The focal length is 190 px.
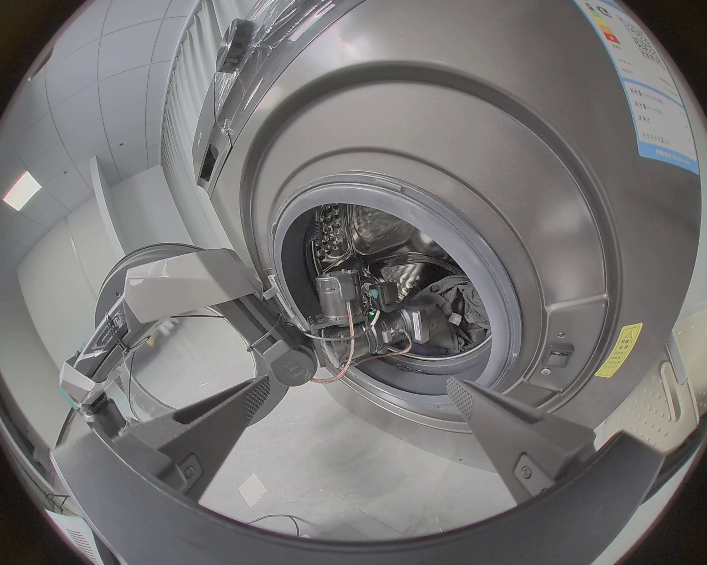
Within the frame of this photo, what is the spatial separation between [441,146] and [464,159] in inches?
0.55

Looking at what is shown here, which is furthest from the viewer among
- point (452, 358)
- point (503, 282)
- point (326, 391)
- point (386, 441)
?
point (326, 391)

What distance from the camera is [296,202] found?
173 millimetres

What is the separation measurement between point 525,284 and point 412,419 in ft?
1.045

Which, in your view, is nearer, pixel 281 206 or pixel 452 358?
pixel 281 206

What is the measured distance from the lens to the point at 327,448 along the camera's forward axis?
47.6 cm

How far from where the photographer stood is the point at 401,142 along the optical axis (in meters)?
0.097

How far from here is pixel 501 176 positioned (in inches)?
2.96

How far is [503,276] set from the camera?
0.101m

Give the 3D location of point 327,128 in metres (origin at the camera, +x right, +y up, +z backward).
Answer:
(-0.019, 0.112, -0.115)

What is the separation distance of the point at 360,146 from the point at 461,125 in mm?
66

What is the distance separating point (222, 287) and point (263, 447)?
710mm

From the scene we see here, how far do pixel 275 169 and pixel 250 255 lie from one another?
0.634 ft

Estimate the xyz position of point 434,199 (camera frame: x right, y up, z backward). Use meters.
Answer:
(0.048, 0.050, -0.104)

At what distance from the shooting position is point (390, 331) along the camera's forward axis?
25.1 cm

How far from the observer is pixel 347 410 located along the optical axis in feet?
1.911

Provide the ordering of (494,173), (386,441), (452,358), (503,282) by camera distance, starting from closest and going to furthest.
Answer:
1. (494,173)
2. (503,282)
3. (452,358)
4. (386,441)

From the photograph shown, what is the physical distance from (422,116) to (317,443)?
76.0 centimetres

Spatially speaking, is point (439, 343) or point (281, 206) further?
point (439, 343)

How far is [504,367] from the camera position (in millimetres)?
130

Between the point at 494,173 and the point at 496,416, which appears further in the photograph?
the point at 494,173

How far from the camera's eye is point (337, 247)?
0.562 meters

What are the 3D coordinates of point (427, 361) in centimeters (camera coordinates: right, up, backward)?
(12.5, -13.6, -30.1)
